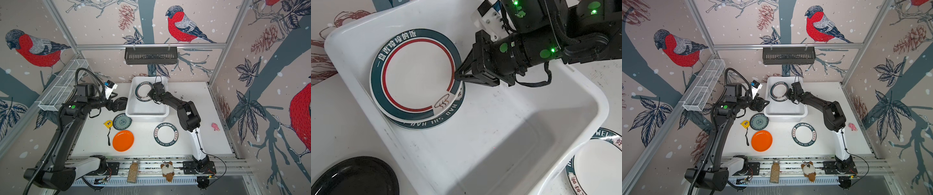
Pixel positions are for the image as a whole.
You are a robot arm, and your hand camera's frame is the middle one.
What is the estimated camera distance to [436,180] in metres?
0.420

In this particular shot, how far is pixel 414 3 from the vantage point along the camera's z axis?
0.469 m

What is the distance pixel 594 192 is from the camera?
0.397 m

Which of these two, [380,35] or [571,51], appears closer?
[571,51]

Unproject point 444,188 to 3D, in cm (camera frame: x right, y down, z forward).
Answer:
(-3.8, 15.8, 41.3)

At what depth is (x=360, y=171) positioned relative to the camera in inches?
16.75

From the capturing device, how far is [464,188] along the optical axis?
1.349 feet

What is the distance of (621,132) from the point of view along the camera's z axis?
463 mm

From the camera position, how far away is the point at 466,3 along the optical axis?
0.513 metres

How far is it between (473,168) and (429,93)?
169mm

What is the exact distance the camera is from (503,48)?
33.7 centimetres

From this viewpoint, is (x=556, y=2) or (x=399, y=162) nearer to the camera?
(x=556, y=2)

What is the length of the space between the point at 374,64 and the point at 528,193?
1.193 ft

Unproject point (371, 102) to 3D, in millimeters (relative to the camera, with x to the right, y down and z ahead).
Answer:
(-137, 7, 344)

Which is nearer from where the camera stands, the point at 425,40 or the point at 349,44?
the point at 349,44

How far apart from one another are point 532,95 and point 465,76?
0.173 meters

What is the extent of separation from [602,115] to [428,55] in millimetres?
352
